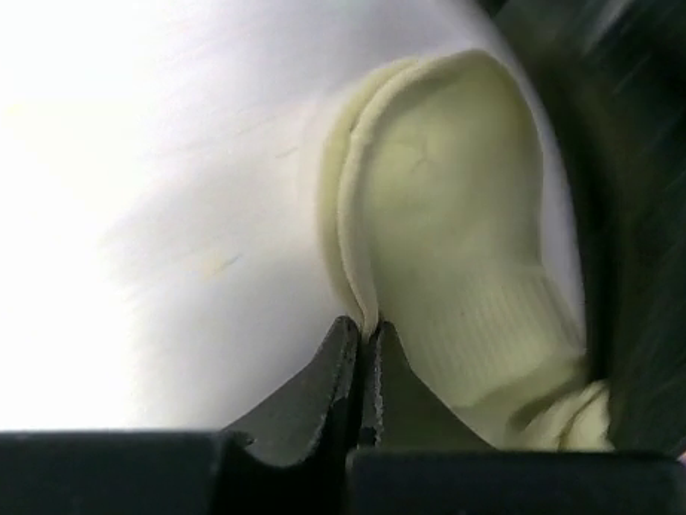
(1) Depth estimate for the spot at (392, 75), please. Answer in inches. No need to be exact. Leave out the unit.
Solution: 6
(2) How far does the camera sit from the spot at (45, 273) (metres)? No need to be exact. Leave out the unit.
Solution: 0.14
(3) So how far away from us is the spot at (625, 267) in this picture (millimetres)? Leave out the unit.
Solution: 104
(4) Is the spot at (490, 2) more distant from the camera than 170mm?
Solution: no
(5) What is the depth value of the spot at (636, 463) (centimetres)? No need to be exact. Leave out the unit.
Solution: 3
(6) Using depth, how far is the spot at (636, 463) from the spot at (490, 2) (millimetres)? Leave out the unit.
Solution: 79
